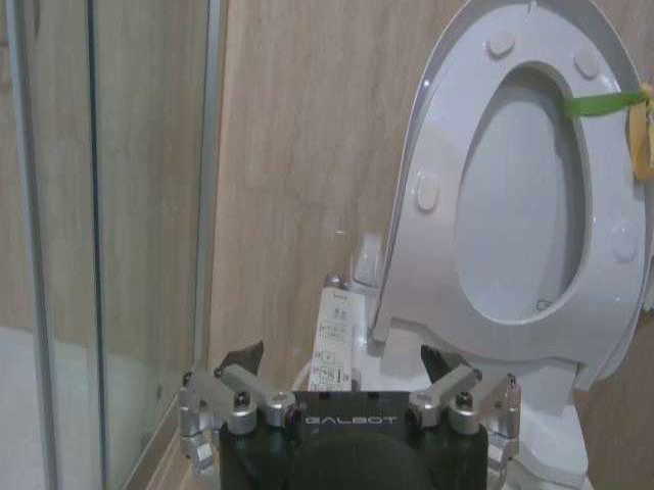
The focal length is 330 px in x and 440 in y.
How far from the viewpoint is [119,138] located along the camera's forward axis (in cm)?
51.9

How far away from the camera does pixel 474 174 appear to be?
1.772ft

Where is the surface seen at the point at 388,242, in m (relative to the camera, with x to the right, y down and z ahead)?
(0.089, -0.007, 0.497)

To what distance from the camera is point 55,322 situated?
0.465 m

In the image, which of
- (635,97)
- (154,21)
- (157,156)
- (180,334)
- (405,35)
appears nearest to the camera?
(635,97)

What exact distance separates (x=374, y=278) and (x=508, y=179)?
0.929ft

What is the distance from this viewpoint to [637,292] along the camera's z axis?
46.6 centimetres

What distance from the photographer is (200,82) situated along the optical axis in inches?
29.93

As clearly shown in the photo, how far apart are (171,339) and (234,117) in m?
0.453

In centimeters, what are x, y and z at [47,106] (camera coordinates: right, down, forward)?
(-32.4, -12.3, 37.9)

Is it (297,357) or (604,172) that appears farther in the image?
(297,357)

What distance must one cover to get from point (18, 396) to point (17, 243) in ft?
0.546

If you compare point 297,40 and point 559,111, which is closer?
point 559,111

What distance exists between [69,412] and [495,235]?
0.733 m

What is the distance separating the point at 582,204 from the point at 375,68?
46.6cm

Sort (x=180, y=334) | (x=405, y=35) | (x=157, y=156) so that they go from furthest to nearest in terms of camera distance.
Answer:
(x=180, y=334) → (x=405, y=35) → (x=157, y=156)

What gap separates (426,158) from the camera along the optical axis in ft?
1.643

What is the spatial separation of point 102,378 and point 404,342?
56.1cm

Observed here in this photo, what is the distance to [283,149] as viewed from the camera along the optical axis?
809 mm

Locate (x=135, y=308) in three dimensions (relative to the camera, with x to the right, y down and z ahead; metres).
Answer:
(-0.410, 0.095, 0.695)

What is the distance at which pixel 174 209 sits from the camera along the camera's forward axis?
0.761 metres

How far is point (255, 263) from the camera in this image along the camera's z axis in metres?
0.855

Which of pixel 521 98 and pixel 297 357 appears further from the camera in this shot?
pixel 297 357
